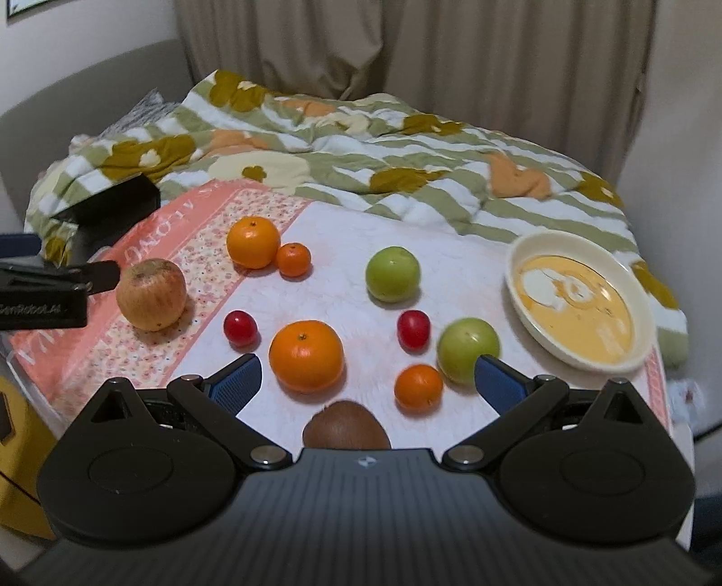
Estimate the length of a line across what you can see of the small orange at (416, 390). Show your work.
Physical size ≈ 3.7 cm
Endpoints: (393, 390), (443, 390)
Size in pixels = 443 - 393 = 50 px
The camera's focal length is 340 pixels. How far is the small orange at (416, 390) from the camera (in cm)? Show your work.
Distance from the camera = focal length · physical size / size in pixels = 340 · 3.7 / 50 = 25.2 cm
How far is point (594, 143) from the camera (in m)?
1.16
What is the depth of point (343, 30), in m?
1.08
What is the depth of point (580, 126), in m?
1.14
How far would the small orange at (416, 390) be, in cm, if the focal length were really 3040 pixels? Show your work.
Distance from the camera = focal length · physical size / size in pixels = 3040 · 3.7 / 50 = 225.0 cm
